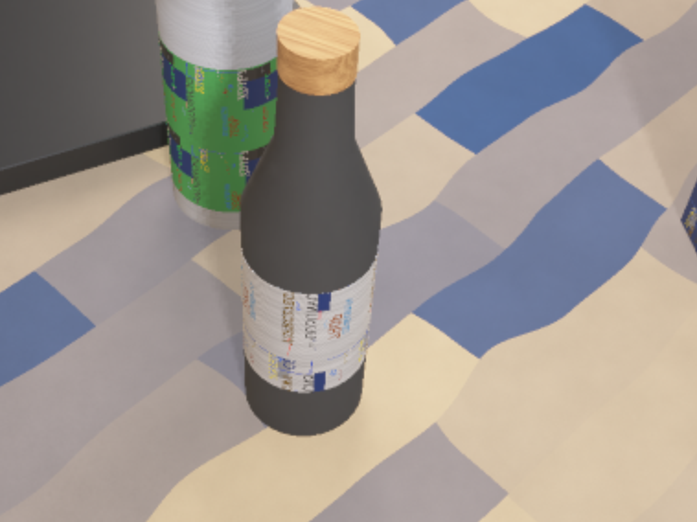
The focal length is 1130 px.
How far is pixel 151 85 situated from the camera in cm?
70.4

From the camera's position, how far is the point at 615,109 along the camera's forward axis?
74.7 centimetres

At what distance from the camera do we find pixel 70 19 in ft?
2.423

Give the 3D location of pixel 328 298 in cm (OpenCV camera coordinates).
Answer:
(-0.8, 1.6, 49.1)

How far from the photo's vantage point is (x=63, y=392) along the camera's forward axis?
1.922 ft

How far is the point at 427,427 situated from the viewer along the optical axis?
1.907ft

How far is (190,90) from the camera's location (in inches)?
23.04

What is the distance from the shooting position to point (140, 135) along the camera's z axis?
68.3 centimetres

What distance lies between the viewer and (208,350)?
1.988 feet

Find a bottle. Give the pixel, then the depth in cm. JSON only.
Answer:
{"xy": [309, 236], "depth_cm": 46.4}
